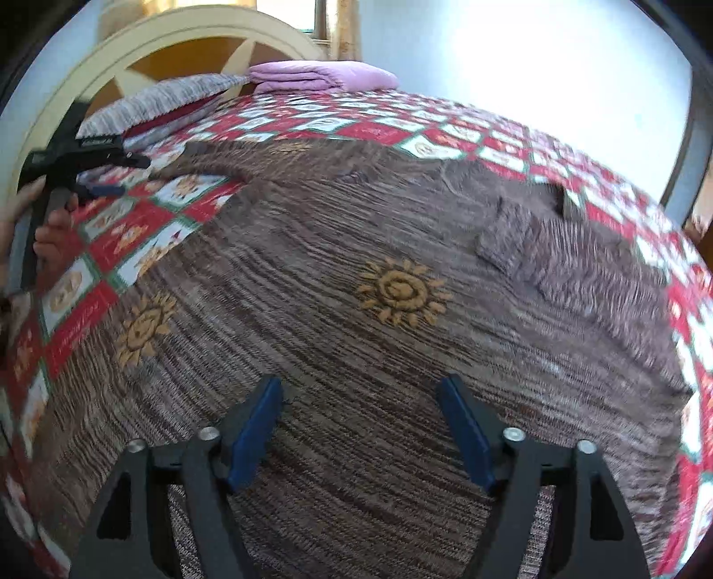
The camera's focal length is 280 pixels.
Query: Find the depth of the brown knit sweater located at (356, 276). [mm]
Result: 160
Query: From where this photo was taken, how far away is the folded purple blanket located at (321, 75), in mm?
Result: 825
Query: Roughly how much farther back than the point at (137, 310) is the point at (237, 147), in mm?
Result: 148
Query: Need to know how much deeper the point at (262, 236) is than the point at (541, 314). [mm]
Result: 40
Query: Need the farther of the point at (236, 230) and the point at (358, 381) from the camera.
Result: point at (236, 230)
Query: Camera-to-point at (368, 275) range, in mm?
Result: 162
